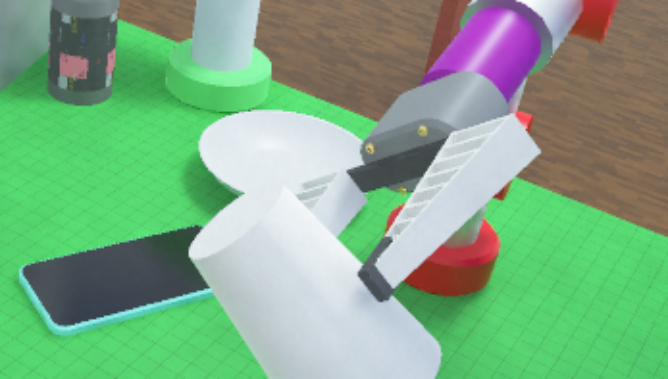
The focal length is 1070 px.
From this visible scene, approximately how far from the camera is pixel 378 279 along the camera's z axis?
426 mm

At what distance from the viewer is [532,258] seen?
0.90m

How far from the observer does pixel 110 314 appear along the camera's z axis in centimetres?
72.7

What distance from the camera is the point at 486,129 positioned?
467mm

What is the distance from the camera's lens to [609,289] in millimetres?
880

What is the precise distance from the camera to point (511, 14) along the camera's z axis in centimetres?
55.8
